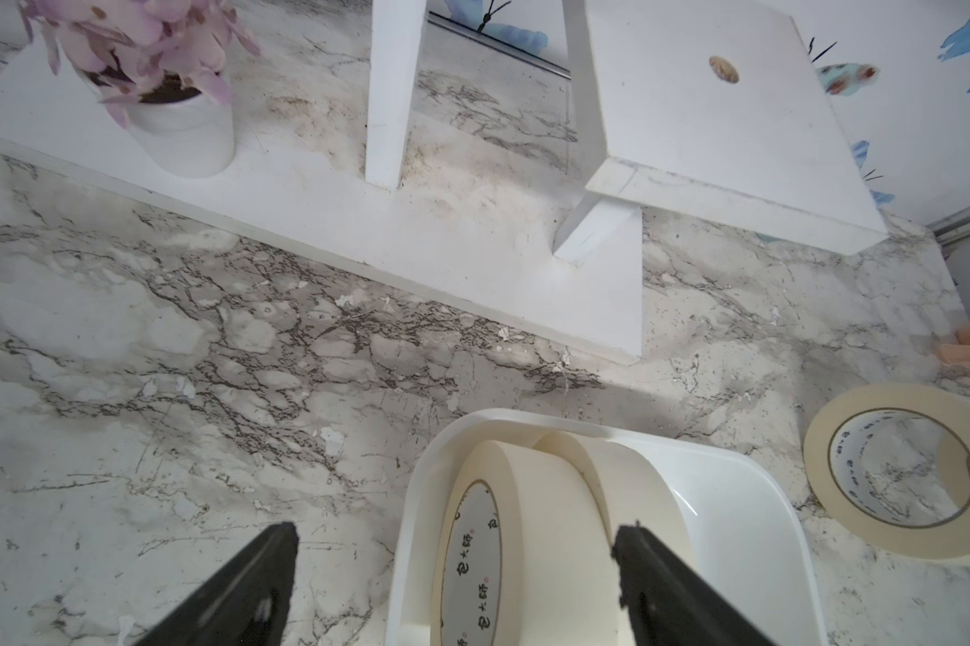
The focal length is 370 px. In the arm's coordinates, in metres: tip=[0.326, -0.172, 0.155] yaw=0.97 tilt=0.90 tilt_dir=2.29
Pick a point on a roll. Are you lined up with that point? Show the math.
Roll: pixel (853, 418)
Spot straight below the gripper: (403, 525)
Error right in the picture: about 0.367 m
Error up in the picture: about 0.066 m
Picture right, in the arm's axes = (cos(yaw), sin(yaw)) = (cos(0.97), sin(0.97)) = (0.565, 0.825)
Picture up, in the arm's axes = (-sin(yaw), cos(yaw)) = (-0.825, 0.565)
Move = error right * picture right + error up * picture up = 0.367 * (0.565, 0.825) + 0.066 * (-0.825, 0.565) = (0.153, 0.340) m
Target = tip + move = (0.326, -0.172) + (0.153, 0.340) = (0.479, 0.168) m
Distance to move = sqrt(0.153^2 + 0.340^2) = 0.373 m
Lined up (within 0.02 m)? 0.373 >= 0.02, so no
